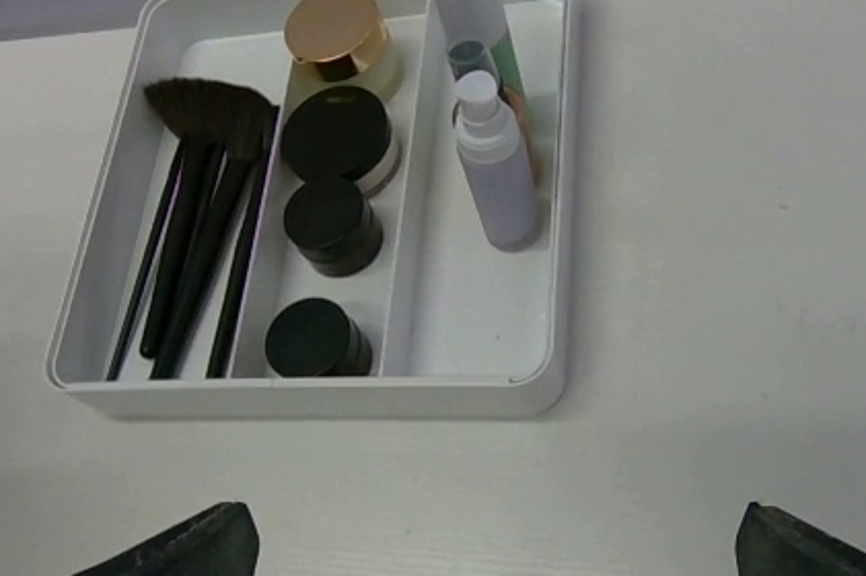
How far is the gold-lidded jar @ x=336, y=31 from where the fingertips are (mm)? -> About 388 millimeters from the gold-lidded jar @ x=336, y=31.
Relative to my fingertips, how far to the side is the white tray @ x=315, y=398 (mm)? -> Best guess: 86 millimeters to the left.
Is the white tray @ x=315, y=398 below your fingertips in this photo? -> No.
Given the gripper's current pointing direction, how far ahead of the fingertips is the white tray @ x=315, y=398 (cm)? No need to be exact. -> It's 18 centimeters.
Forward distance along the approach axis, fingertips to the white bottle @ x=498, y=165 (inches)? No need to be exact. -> About 9 inches.
